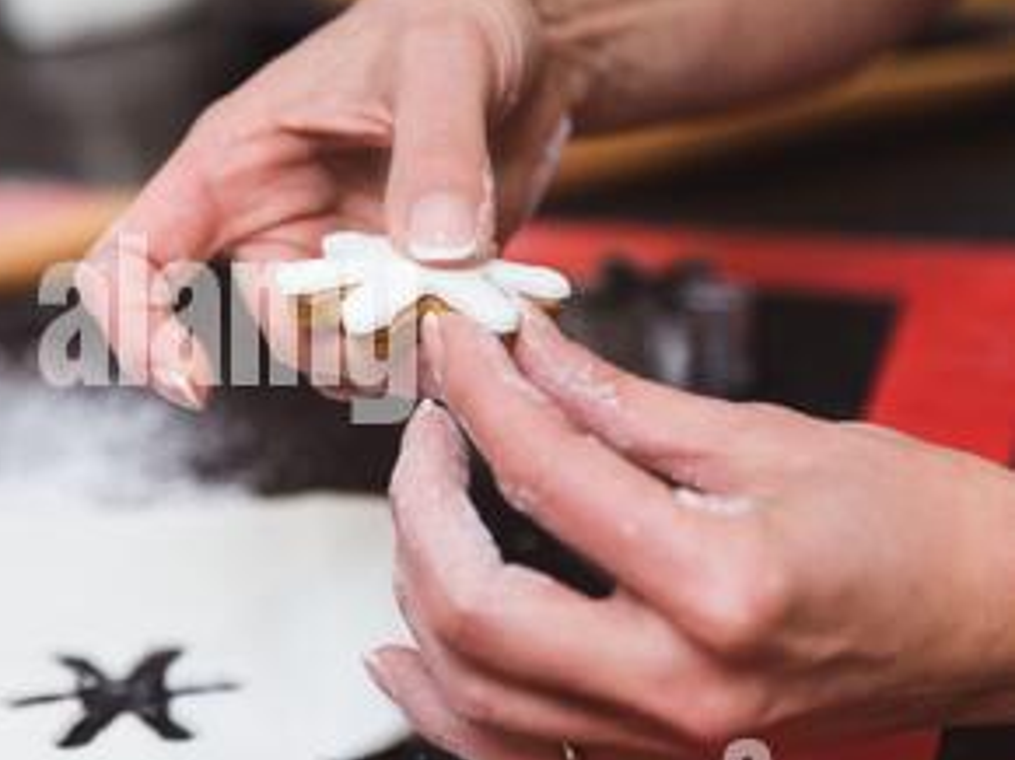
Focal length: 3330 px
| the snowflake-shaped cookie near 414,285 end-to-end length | 6.9 cm |
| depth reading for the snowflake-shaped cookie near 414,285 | 78.8 cm |
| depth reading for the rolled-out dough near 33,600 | 89.7 cm |
